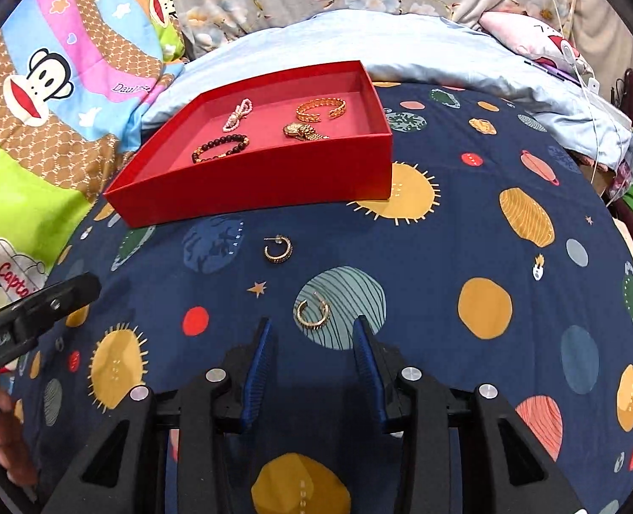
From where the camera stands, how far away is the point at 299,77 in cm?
29.6

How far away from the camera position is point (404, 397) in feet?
0.228

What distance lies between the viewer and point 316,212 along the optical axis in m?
0.176

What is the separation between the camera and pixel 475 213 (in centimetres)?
15.5

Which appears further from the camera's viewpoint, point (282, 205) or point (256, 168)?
point (282, 205)

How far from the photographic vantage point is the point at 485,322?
0.371ft

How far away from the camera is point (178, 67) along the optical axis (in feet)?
1.880

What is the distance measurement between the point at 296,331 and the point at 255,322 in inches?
0.96

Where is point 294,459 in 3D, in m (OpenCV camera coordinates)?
(-0.010, 0.092, 0.093)

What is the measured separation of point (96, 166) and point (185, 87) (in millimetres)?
249

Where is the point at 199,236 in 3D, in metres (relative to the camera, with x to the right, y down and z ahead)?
(-0.087, -0.016, 0.182)

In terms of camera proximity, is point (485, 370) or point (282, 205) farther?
point (282, 205)

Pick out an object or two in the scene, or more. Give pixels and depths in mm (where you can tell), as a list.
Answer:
- gold watch [303,131]: 234 mm
- red tray [269,179]: 163 mm
- white cable [582,81]
- dark bead bracelet [221,147]
- gold bangle [322,108]

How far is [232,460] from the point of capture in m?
0.094

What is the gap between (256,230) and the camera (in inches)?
6.91

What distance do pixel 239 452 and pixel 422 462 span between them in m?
0.094

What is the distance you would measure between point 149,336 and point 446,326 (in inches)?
7.00
